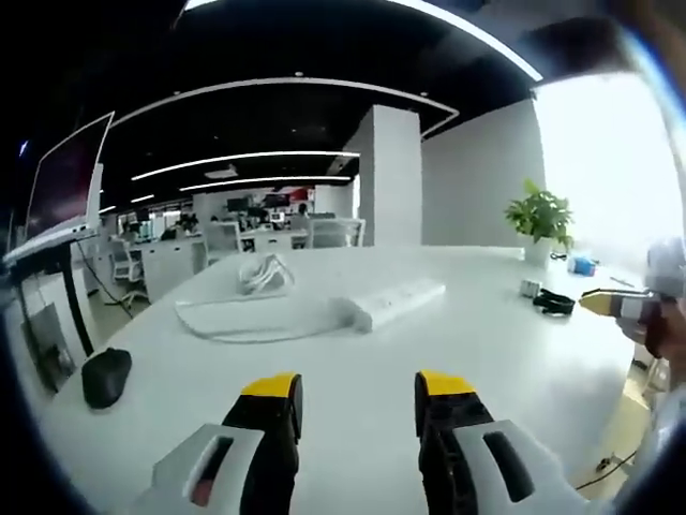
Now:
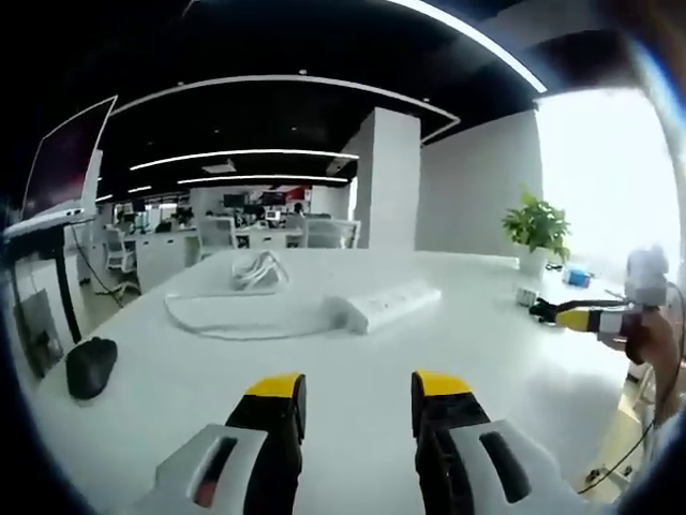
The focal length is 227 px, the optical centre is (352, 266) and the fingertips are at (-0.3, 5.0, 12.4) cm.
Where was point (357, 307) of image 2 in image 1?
[360, 305]
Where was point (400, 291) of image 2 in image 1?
[405, 288]
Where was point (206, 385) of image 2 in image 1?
[218, 387]
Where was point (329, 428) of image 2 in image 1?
[334, 424]
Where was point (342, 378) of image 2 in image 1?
[347, 375]
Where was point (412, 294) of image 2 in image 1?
[417, 290]
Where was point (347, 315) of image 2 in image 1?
[354, 314]
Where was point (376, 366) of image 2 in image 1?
[381, 363]
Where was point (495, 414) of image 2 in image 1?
[499, 414]
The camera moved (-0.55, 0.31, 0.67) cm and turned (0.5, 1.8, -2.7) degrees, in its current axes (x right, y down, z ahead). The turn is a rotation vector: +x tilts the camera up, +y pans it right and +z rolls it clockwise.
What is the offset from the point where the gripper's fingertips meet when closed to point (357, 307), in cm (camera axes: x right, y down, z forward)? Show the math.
Same point in image 1: (360, 305)
Lens distortion: small
With the camera's turn undone = (360, 305) rotated by (-0.5, -1.8, 2.7) degrees = (351, 307)
Parallax in x = 351 - 357 = -6 px, too small to triangulate
Estimated depth ~ 29.1 cm
Right of the camera = (x - centre x) * depth / focal length = (357 - 352) * 29.1 / 227 = 0.6 cm
Down from the camera = (y - centre y) * depth / focal length = (307 - 266) * 29.1 / 227 = 5.3 cm
From the fingertips = (right, down, depth) - fingertips = (0.6, 5.3, 29.1) - (-0.3, 5.0, 12.4) = (0.9, 0.3, 16.7) cm
Is that point where the fingertips would close? no
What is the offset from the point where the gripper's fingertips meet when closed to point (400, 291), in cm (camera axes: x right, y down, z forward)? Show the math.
Same point in image 1: (405, 288)
Lens distortion: small
With the camera's turn undone = (405, 288) rotated by (-0.5, -1.8, 2.7) degrees = (396, 292)
Parallax in x = 396 - 400 = -4 px, too small to triangulate
Estimated depth ~ 35.9 cm
Right of the camera ~ 7.8 cm
Down from the camera ~ 3.9 cm
From the fingertips = (right, down, depth) - fingertips = (7.8, 3.9, 35.9) - (-0.3, 5.0, 12.4) = (8.1, -1.1, 23.5) cm
Is that point where the fingertips would close? no
